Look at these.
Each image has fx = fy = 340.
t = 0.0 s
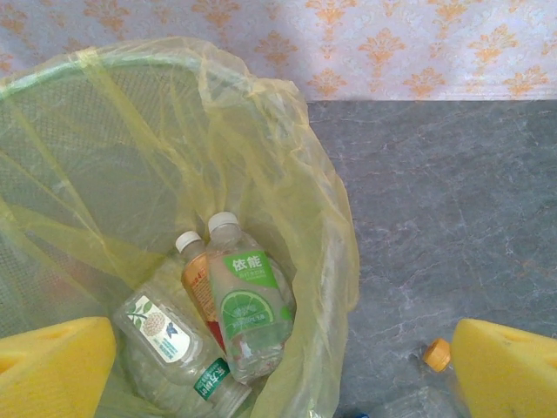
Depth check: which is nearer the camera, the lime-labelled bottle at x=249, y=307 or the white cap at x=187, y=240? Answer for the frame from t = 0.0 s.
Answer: The lime-labelled bottle
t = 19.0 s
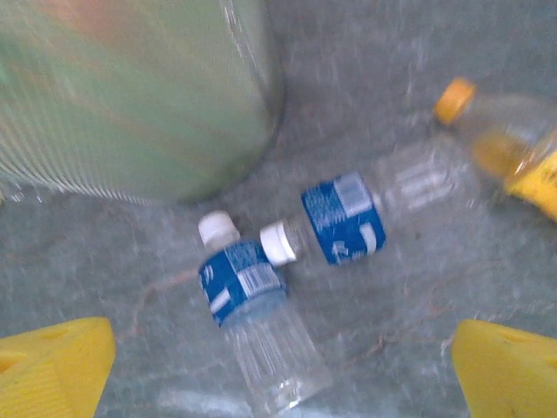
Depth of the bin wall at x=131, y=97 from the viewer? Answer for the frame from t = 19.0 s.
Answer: 14.7 cm
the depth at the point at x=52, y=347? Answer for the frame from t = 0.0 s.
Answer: 7.1 cm
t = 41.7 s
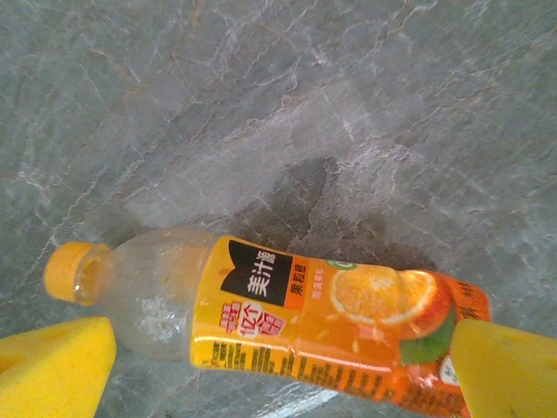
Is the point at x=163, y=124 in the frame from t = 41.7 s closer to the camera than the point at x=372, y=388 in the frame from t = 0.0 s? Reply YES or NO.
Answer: YES
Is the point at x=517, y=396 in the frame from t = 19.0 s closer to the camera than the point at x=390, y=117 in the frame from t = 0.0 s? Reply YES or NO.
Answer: YES
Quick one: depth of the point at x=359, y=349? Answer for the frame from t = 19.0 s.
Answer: 27.9 cm
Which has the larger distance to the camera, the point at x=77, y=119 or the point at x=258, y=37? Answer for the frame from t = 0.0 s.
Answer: The point at x=258, y=37
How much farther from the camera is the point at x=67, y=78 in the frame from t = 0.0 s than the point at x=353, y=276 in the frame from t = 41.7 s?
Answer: 6.5 cm
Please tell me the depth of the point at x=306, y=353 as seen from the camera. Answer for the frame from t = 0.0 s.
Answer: 12.6 cm
